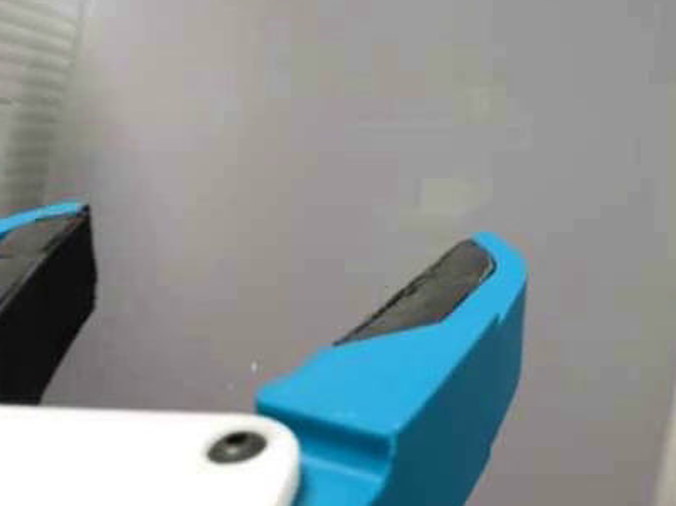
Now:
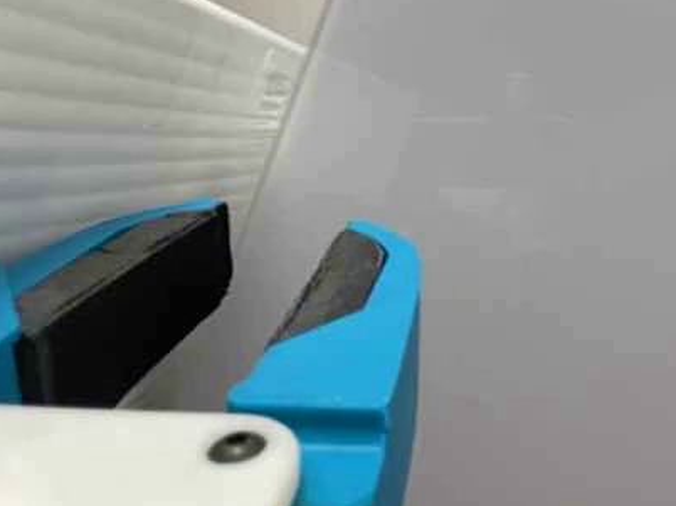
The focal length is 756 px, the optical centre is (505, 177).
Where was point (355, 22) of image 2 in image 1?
out of view
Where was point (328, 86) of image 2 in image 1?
out of view
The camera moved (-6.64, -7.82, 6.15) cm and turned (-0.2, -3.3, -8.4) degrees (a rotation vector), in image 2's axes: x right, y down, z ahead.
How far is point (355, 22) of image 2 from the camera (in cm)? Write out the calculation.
Match in image 1: out of view, so can't triangulate
Depth by eye ≈ 24.8 cm
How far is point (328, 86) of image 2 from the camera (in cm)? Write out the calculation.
Match in image 1: out of view, so can't triangulate
Depth by eye ≈ 25.0 cm
